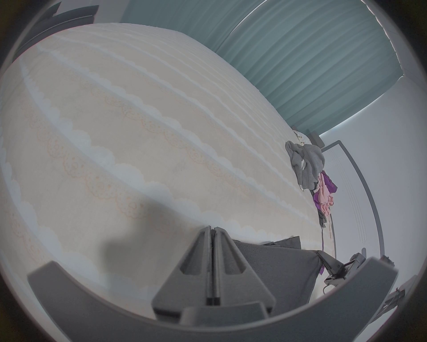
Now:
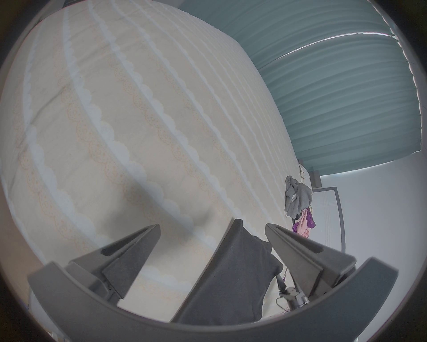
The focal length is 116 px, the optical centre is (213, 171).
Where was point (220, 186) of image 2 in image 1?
[150, 179]
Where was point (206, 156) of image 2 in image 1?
[110, 137]
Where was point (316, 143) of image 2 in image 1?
[303, 103]
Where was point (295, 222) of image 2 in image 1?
[314, 192]
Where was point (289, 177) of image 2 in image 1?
[289, 142]
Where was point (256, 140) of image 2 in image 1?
[222, 104]
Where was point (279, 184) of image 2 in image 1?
[279, 153]
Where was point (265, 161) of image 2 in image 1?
[247, 127]
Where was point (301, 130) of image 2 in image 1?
[282, 95]
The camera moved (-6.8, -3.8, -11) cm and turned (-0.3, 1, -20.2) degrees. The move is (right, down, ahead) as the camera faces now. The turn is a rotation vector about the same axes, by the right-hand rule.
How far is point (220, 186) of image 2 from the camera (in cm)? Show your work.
Same point in image 1: (150, 179)
Lens distortion: too large to triangulate
Estimated depth ≈ 20.1 cm
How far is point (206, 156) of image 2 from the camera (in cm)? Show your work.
Same point in image 1: (110, 137)
Lens distortion: too large to triangulate
Estimated depth ≈ 18.9 cm
